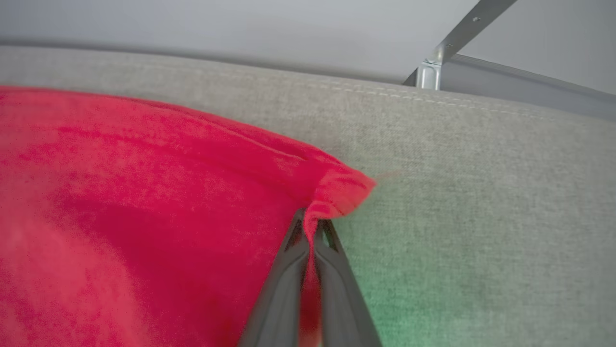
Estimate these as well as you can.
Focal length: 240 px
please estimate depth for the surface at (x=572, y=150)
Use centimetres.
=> 12.0
